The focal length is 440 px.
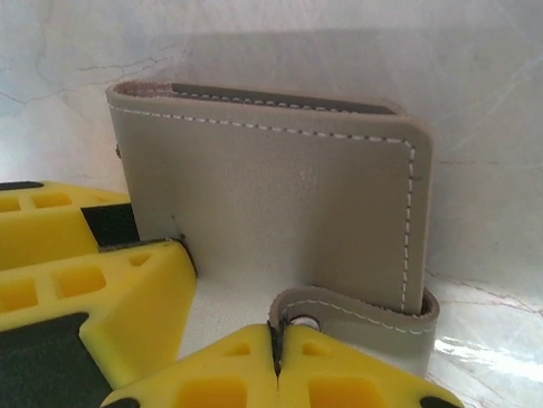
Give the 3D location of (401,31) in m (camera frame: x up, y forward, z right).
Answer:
(0.032, 0.079, 0.024)

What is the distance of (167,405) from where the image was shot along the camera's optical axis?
0.063 meters

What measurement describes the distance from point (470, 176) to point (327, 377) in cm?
4.8

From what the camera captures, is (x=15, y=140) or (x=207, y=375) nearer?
(x=207, y=375)

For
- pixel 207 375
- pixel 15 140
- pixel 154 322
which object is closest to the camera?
pixel 207 375

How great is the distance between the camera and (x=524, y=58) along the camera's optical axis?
7.2 cm

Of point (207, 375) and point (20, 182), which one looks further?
point (20, 182)

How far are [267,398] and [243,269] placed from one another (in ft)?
0.155

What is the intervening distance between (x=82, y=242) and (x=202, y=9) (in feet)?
0.237

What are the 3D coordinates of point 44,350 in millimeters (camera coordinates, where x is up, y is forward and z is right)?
(-25, 77, -39)

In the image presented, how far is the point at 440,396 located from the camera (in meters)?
0.063

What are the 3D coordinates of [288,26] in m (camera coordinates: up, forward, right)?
(0.037, 0.089, 0.004)

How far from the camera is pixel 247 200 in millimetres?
97

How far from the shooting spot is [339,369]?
7.2 cm

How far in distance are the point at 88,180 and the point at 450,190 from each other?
0.118 metres

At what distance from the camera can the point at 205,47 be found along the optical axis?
0.335 feet

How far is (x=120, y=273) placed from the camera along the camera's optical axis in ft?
0.316

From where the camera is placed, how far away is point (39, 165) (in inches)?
6.43

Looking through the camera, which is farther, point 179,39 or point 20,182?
point 20,182

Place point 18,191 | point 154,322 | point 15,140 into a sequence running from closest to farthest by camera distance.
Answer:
point 154,322 < point 18,191 < point 15,140

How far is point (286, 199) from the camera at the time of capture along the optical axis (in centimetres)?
9.0

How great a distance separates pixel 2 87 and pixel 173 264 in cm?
10.0
